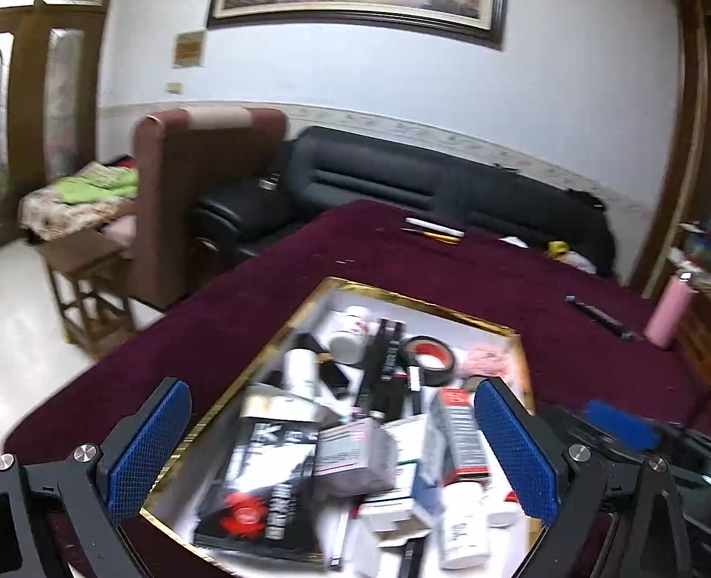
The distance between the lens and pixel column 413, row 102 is 1.556 meters.
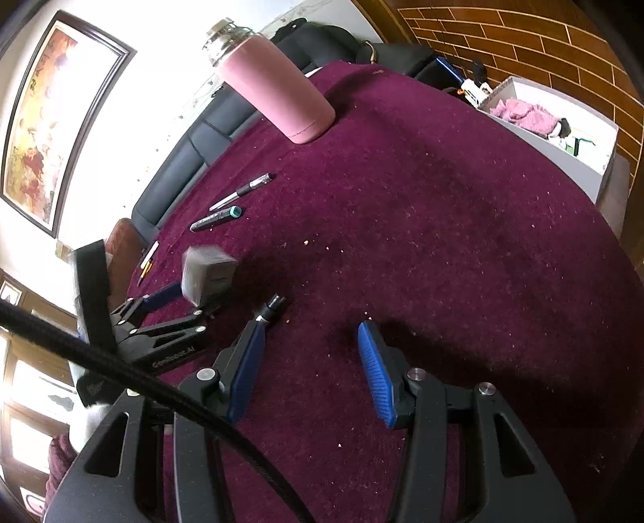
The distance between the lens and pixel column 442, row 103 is 0.153 meters.
